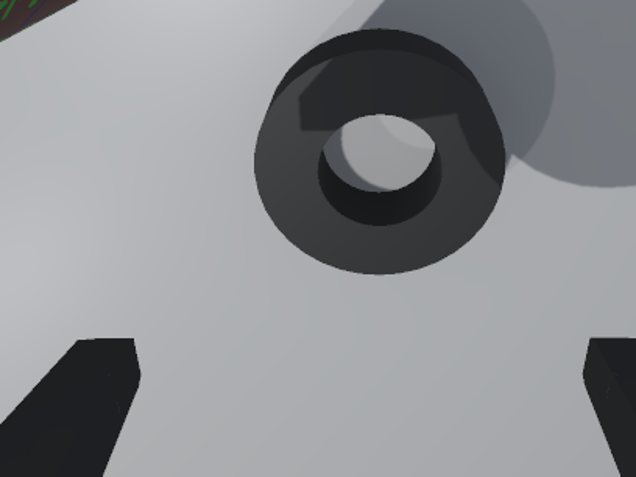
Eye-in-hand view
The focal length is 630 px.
Of the surface at [172, 89] and the surface at [178, 407], which has the smaller depth?
A) the surface at [172, 89]
B) the surface at [178, 407]
Answer:
A
Is the distance from the camera to the surface at [166, 287] greater than the distance to the surface at [583, 136]?
A) No
B) Yes
Answer:
B
Report the depth value at the surface at [474, 0].
A) 11 cm
B) 15 cm
Answer:
B
Looking at this photo, what's the depth of the surface at [354, 476]?
A) 40 cm
B) 25 cm
Answer:
B
What is the distance between the camera and the surface at [337, 276]?
A) 13 cm
B) 8 cm
C) 20 cm
D) 5 cm
Answer:
C
How far apart, point to point, are the surface at [166, 287] and the surface at [337, 276]?
A) 6 cm
B) 8 cm
C) 4 cm
Answer:
A
Roughly how far is the surface at [474, 0] from the surface at [178, 407] in the actual scene?
A) 11 cm
B) 7 cm
C) 17 cm
Answer:
C
How far off is the surface at [583, 136] from the surface at [172, 89]?
A) 6 cm
B) 11 cm
Answer:
B
